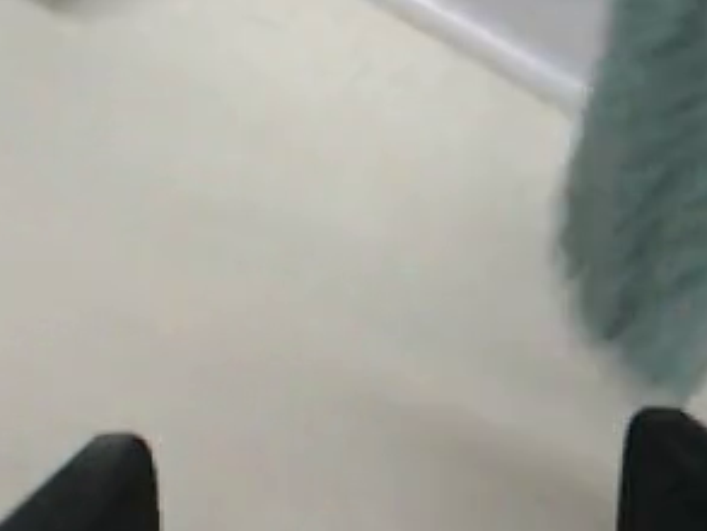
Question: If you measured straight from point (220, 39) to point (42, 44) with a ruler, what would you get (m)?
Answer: That's roughly 0.04 m.

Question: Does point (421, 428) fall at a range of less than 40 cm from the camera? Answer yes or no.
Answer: yes

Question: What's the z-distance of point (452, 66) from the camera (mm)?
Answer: Close to 220 mm.

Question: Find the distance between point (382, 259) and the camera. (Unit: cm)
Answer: Looks like 23 cm.

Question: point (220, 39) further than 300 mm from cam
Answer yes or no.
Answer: no

